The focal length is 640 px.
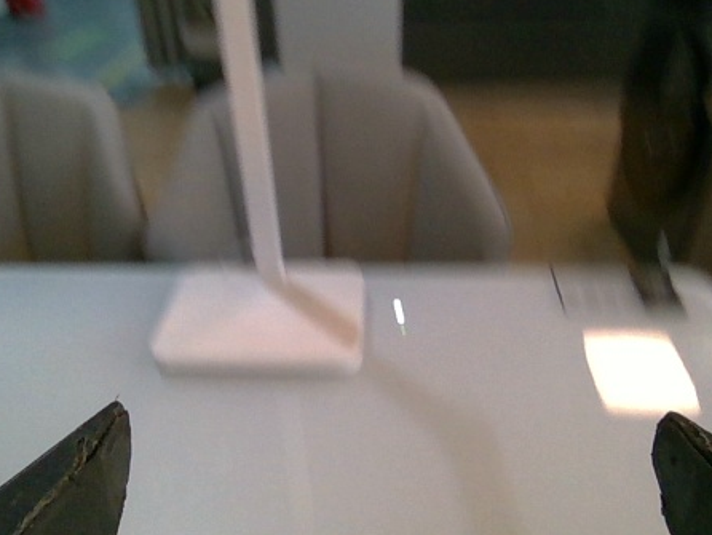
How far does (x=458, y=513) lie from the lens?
0.509m

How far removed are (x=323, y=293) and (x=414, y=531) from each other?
0.307 meters

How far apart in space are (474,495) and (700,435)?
1.526 ft

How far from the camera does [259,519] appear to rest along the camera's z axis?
509mm

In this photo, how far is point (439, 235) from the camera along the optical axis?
0.940 metres

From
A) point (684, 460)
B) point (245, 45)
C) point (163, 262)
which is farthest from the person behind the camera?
point (163, 262)

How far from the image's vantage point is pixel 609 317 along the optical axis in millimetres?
719

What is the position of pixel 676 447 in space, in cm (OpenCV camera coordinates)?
(4.8, 2.7, 9.5)

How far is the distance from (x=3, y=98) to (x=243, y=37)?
602 millimetres

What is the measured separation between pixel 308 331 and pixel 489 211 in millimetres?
350

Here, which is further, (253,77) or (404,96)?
(404,96)

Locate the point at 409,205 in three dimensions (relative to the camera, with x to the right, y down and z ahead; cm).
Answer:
(8.0, -9.4, 96.8)

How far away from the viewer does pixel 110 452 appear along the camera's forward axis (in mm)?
89

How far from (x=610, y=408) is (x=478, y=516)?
187 millimetres

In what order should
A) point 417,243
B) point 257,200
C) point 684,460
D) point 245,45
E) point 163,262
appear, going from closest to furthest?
point 684,460 → point 245,45 → point 257,200 → point 163,262 → point 417,243

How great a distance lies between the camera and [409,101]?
93.3 cm

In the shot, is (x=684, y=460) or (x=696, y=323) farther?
(x=696, y=323)

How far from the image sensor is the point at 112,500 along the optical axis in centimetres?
9.0

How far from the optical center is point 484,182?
91.0 cm

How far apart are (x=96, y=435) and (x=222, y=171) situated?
2.858 ft

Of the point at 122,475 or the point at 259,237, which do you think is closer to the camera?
the point at 122,475

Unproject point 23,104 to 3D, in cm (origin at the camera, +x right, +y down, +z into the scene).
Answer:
(-51.9, -25.4, 97.9)

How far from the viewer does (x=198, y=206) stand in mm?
898
